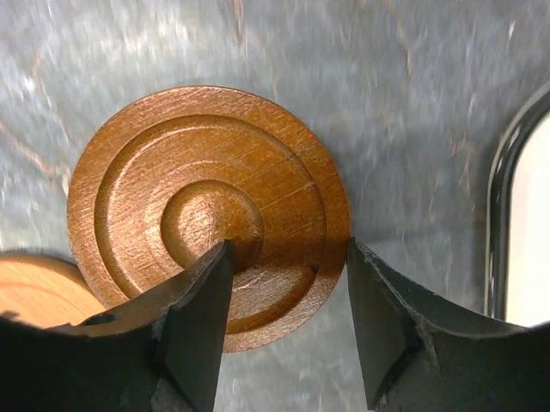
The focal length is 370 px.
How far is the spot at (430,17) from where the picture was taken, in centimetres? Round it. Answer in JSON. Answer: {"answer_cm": 13}
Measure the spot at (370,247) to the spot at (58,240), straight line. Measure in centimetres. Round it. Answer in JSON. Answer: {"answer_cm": 13}
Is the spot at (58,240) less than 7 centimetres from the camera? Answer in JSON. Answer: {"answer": false}
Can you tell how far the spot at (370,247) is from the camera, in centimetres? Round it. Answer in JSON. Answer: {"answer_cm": 16}
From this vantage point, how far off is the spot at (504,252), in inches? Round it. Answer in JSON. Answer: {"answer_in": 6}
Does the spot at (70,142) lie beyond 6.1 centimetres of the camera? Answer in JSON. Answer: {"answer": true}
